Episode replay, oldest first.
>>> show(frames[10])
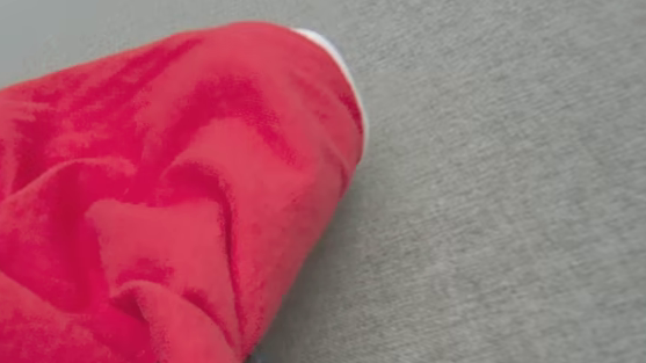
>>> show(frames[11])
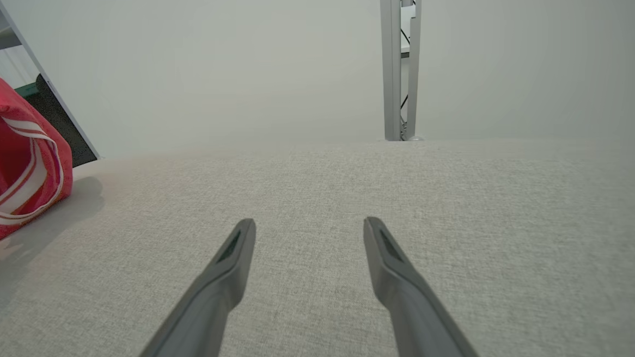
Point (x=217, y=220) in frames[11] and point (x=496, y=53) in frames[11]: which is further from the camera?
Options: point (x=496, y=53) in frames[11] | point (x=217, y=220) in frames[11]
point (x=496, y=53) in frames[11]
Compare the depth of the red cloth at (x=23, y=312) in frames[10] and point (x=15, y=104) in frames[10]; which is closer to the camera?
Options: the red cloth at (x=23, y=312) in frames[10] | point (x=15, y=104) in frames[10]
the red cloth at (x=23, y=312) in frames[10]
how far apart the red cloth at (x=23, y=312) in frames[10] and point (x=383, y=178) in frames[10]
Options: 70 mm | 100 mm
100 mm
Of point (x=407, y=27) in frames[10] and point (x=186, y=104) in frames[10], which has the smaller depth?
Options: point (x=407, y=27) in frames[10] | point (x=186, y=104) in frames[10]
point (x=186, y=104) in frames[10]
